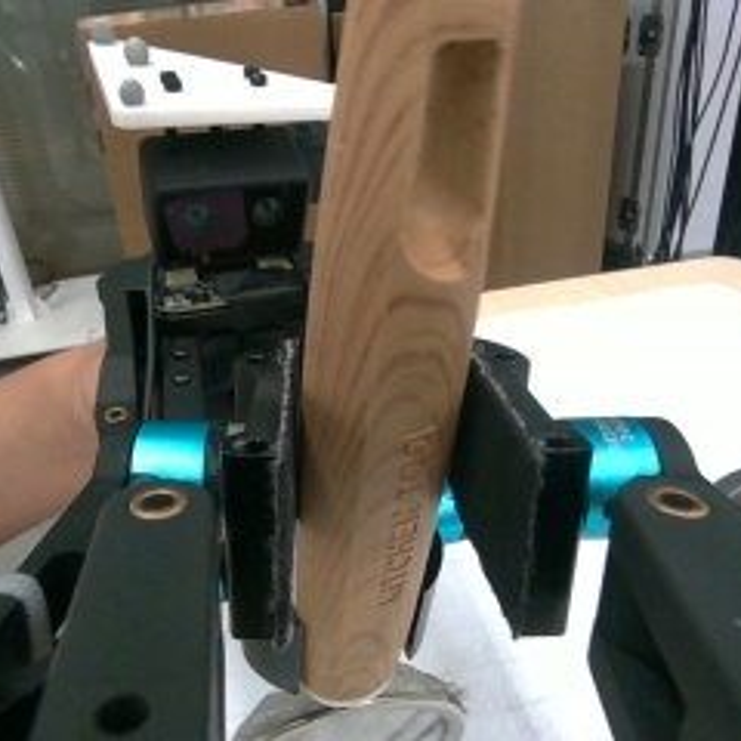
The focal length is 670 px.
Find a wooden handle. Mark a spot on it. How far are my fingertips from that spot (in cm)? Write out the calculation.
Where the fingertips would meet: pixel (358, 408), depth ≈ 11.2 cm
Wooden handle: pixel (418, 131), depth ≈ 6.6 cm
Forward = object depth - fingertip depth = 6.6 - 11.2 = -4.6 cm
Right of the fingertips ≈ 0.2 cm
Down from the fingertips ≈ -3.0 cm
Distance = sqrt(forward^2 + right^2 + down^2) = sqrt((-4.6)^2 + 0.2^2 + (-3.0)^2) = 5.5 cm
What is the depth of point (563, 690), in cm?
26.2
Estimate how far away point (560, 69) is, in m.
1.75
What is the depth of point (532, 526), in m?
0.07
